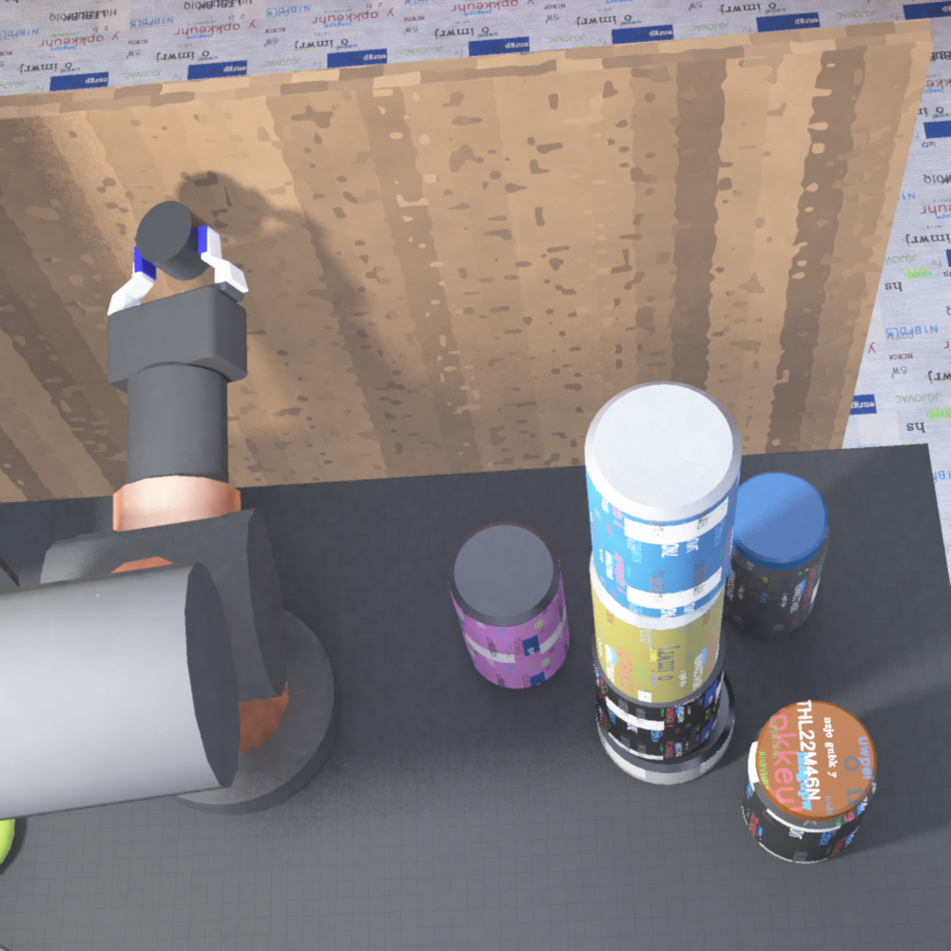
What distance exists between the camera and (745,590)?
1.00 metres

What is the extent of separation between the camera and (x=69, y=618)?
71.5cm

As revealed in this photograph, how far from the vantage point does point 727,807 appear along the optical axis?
1021mm

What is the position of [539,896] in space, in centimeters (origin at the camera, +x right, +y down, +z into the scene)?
(3.9, 25.5, 100.8)

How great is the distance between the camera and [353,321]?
53.33 inches

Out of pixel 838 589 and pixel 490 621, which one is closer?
pixel 490 621

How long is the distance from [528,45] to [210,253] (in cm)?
107.1

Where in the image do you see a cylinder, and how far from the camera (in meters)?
[172, 240], 1.089 meters

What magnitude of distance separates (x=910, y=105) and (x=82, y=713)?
0.71 m

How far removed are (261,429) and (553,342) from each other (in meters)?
0.30

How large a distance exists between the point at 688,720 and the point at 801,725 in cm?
6.2

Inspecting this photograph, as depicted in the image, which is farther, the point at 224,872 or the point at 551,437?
the point at 551,437

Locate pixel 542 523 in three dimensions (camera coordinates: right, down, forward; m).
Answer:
(0.045, 0.032, 1.115)

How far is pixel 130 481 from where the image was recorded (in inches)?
40.61

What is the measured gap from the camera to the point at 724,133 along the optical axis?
3.750 feet

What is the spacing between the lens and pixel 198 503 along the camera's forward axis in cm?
100.9

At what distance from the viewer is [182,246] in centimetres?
108.4

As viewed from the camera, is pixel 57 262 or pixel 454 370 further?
pixel 454 370
